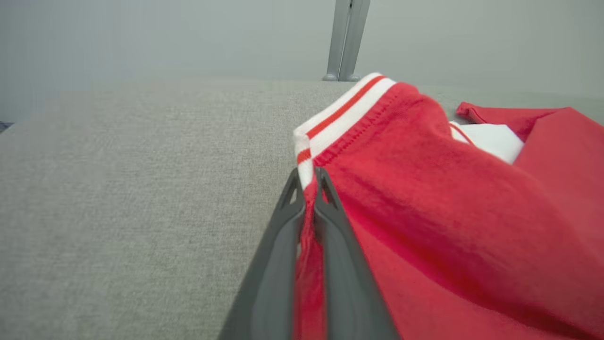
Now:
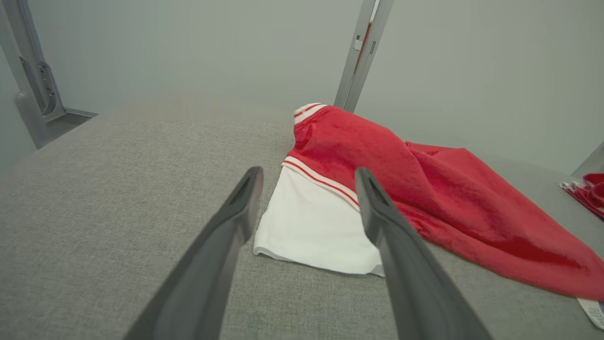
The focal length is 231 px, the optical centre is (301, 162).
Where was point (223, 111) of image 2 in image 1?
[159, 108]
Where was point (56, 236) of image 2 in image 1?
out of view
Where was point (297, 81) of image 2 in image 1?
[275, 29]
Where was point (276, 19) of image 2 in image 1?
out of view
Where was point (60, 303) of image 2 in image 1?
out of view
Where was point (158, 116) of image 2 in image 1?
[44, 147]
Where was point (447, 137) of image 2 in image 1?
[480, 71]
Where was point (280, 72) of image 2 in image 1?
[249, 19]
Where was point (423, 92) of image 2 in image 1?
[449, 14]
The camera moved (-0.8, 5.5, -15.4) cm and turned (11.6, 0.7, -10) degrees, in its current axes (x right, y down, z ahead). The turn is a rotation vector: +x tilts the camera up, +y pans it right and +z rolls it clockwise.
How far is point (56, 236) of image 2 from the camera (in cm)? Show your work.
In image 1: out of view, so can't triangulate
Depth ≈ 17.2 cm
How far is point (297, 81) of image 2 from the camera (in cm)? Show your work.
In image 1: (275, 29)
Lens distortion: small
Without the rotation = (275, 29) rotated by (-11.6, -0.7, 10) degrees = (292, 83)
Shift in x = 292 − 297 = -5 px, too small to triangulate
Depth ≈ 72.2 cm
